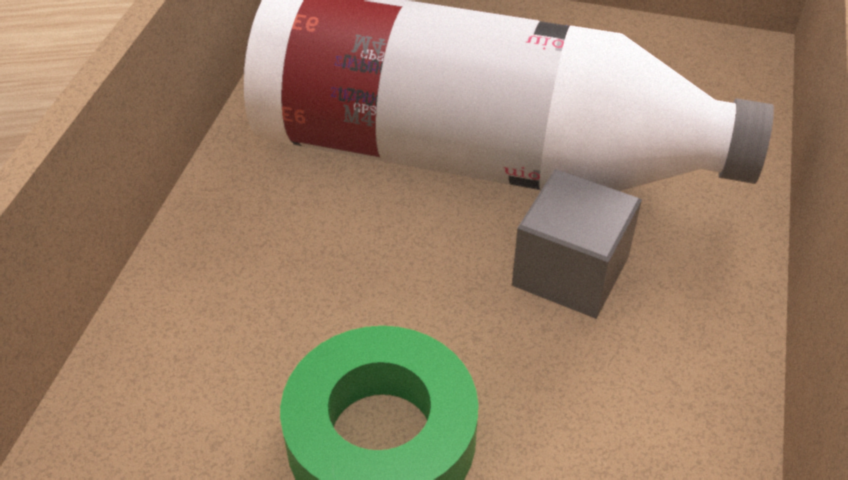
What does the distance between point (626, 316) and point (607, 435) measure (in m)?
0.050

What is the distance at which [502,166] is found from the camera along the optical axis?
369mm

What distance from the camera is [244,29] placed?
43.9 centimetres

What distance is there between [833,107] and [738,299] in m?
0.075

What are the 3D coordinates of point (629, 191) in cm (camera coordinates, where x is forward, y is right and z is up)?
(39.8, 8.2, 1.9)

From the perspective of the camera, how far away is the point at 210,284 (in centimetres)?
36.5

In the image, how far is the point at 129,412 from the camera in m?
0.328

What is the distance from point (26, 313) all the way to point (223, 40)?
15.6 cm

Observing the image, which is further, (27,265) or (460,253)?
(460,253)

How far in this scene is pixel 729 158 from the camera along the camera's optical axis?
1.180 ft

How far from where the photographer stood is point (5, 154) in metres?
0.417

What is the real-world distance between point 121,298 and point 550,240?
0.511 ft

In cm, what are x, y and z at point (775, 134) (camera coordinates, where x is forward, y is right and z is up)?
(42.1, 14.8, 4.5)

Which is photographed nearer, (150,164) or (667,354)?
(667,354)

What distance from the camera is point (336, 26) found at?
36.9 centimetres

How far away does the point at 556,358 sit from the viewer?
0.343m

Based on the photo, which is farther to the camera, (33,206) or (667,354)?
(667,354)

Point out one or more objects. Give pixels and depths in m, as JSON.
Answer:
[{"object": "bottle", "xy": [487, 96], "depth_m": 0.356}]
